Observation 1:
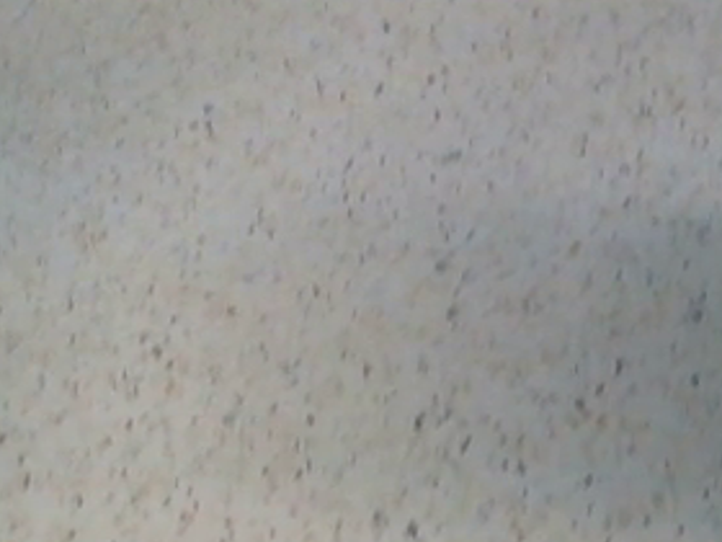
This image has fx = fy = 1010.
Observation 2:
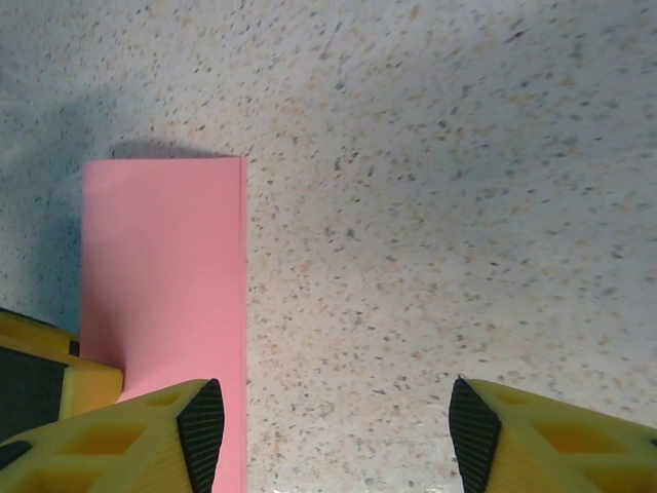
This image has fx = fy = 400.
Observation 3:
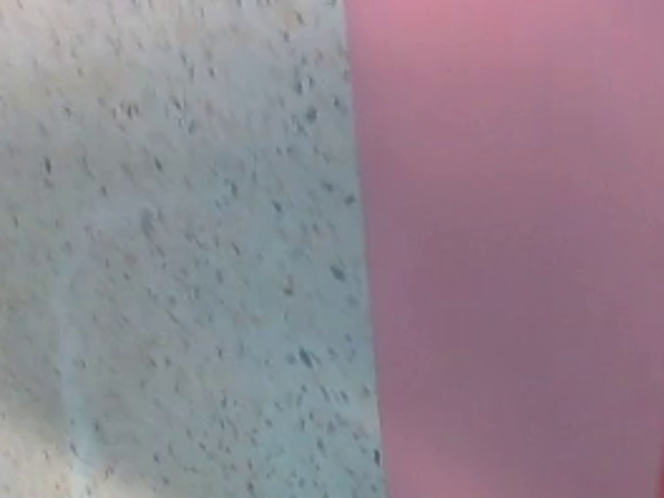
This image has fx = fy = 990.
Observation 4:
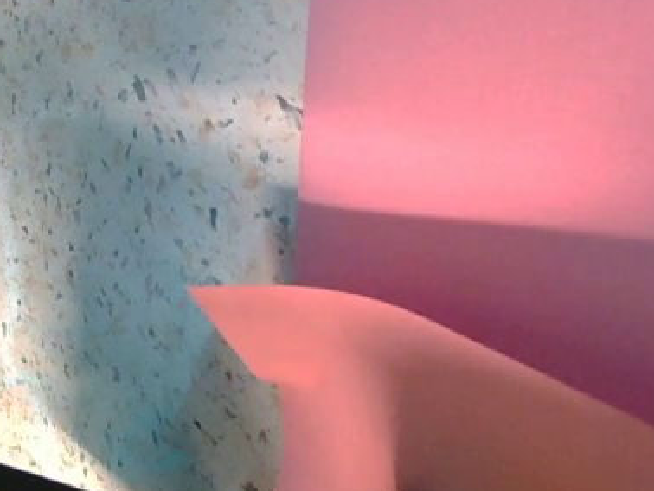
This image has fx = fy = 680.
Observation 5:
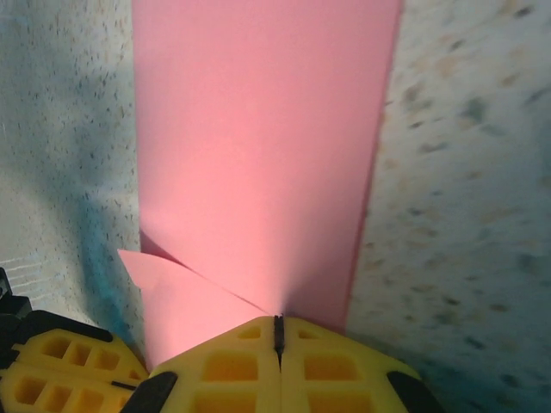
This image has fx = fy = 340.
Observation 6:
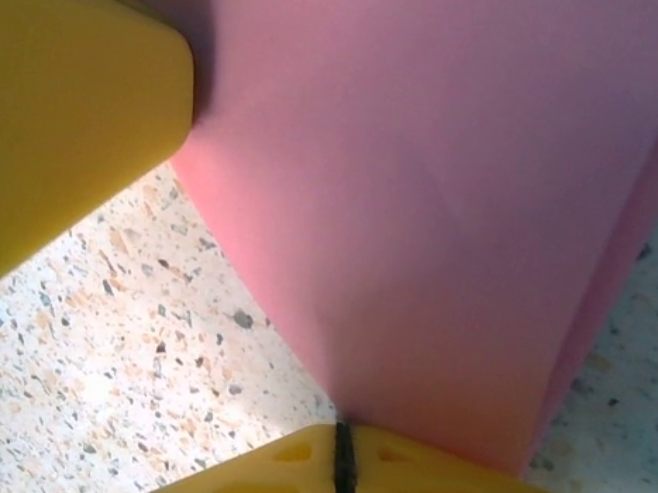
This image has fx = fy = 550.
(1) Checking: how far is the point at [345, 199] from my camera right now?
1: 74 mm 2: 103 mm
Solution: 1
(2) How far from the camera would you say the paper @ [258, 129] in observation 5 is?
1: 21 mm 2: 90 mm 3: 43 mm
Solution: 2
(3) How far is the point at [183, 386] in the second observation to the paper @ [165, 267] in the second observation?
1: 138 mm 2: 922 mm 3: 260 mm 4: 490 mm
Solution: 1
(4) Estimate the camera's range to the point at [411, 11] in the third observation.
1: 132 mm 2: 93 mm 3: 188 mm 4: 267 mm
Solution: 3
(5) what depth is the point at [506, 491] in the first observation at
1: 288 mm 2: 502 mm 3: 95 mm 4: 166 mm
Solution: 1
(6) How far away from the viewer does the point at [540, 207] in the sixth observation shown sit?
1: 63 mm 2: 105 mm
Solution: 1
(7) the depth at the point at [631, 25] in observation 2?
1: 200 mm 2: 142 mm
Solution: 2
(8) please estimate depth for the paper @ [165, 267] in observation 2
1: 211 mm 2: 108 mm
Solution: 1
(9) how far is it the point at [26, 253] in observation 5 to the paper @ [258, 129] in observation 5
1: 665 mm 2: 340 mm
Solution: 2
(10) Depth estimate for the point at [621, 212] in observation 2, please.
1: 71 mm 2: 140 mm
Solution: 2
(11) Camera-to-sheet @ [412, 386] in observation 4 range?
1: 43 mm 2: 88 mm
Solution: 2
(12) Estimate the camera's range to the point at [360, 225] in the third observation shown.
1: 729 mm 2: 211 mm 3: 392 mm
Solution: 2
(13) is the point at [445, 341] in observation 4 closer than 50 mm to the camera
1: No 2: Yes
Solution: 1
